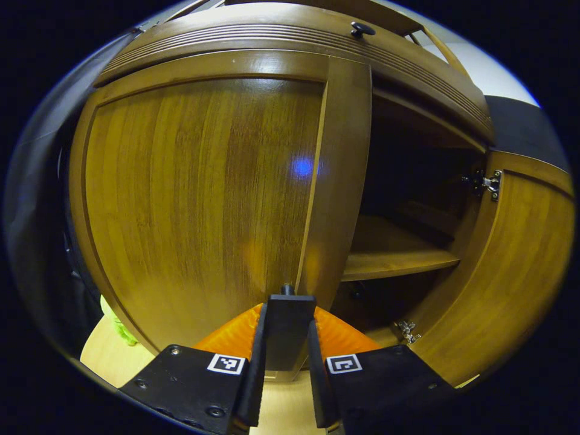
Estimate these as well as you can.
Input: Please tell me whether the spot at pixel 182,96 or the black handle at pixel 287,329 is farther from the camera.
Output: the black handle at pixel 287,329
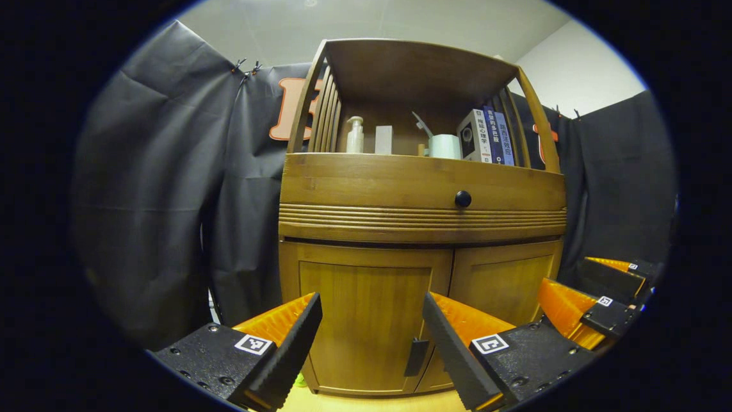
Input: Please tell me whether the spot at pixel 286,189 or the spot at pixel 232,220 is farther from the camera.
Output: the spot at pixel 232,220
